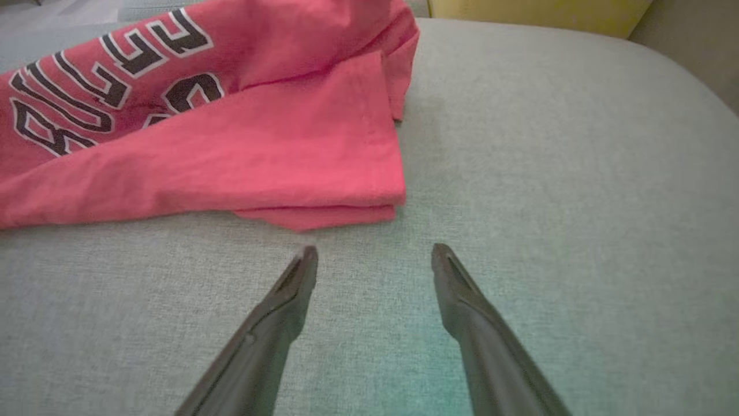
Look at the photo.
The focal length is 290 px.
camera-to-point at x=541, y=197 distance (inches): 7
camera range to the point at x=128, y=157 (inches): 6
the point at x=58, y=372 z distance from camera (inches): 5
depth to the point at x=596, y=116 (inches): 9
